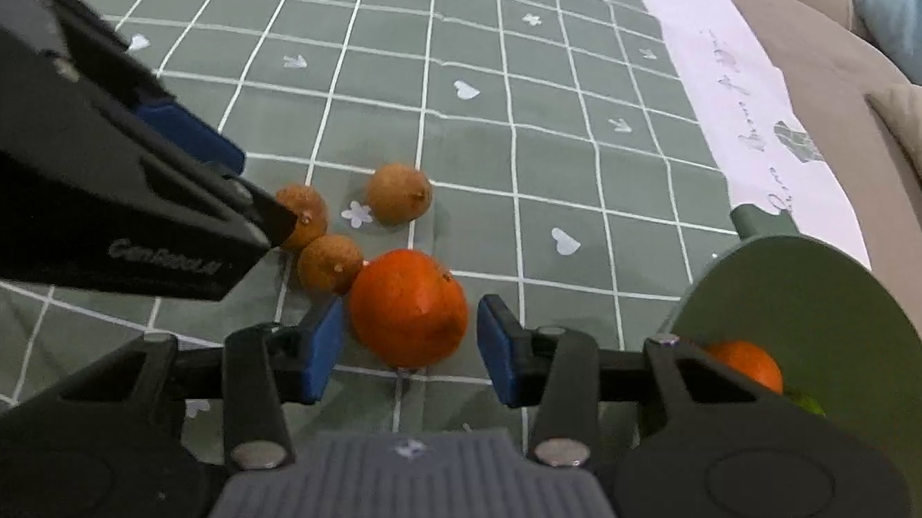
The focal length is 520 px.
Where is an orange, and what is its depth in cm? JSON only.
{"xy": [410, 311], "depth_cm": 16.3}
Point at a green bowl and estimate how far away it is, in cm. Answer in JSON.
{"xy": [792, 295], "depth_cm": 16.8}
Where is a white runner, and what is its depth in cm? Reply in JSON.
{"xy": [773, 168], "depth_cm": 31.3}
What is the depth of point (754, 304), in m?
0.17
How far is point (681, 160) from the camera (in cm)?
29.2
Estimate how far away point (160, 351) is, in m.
0.08
